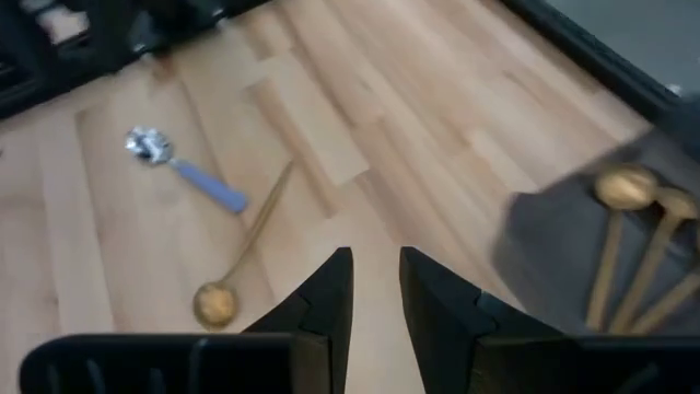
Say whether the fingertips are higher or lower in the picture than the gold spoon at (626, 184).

lower

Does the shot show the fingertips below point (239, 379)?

no

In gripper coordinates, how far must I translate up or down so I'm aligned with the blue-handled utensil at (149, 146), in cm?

down by 2.5

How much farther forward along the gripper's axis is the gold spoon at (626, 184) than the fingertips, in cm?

18.2

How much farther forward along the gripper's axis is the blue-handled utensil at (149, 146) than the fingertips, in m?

0.280

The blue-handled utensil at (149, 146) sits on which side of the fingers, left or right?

left

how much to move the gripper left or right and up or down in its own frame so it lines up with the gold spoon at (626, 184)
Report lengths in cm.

right by 22.0, down by 3.6

